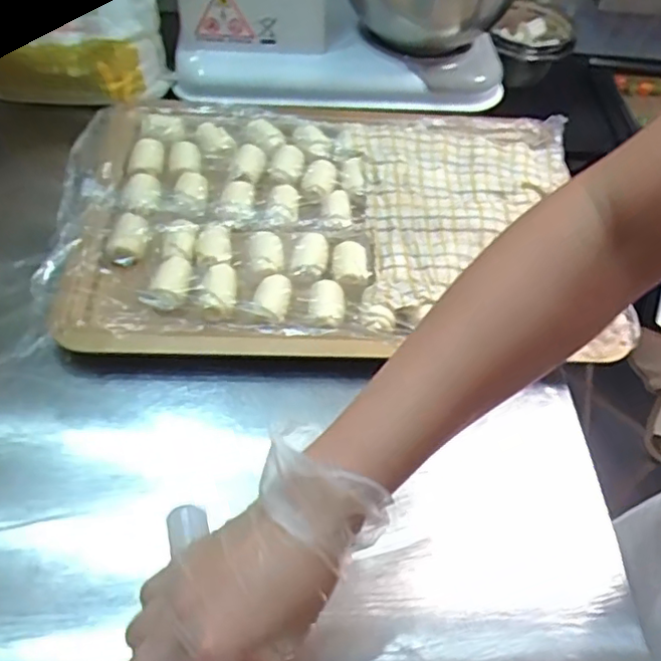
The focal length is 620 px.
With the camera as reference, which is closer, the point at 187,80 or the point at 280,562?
the point at 280,562

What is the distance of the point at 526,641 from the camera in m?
0.399

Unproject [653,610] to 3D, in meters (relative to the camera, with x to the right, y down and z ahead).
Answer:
(0.227, 0.197, 0.437)

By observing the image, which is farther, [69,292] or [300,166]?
[300,166]

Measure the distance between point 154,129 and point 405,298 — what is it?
1.172ft

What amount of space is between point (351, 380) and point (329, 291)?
79 millimetres

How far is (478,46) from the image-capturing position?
75.7cm

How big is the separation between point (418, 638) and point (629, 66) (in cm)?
173.0

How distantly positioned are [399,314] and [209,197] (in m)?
0.227

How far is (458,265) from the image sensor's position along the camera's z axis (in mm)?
558

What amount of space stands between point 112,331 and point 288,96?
1.282ft

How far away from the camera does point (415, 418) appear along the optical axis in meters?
0.314

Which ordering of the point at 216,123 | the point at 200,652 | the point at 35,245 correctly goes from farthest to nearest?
the point at 35,245
the point at 216,123
the point at 200,652

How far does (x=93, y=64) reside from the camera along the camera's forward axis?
0.696m

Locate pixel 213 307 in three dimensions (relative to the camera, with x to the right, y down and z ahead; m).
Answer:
(-0.097, -0.019, 0.516)

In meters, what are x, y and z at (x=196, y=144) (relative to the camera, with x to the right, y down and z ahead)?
(-0.144, -0.200, 0.665)

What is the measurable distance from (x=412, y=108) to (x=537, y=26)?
1.068 m

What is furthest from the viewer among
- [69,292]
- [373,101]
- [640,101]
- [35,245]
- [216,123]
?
[640,101]

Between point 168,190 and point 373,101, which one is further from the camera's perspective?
point 373,101

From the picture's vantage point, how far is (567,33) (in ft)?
5.126

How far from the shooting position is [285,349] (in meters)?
0.489

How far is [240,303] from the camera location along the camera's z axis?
1.684ft

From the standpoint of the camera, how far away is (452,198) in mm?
614
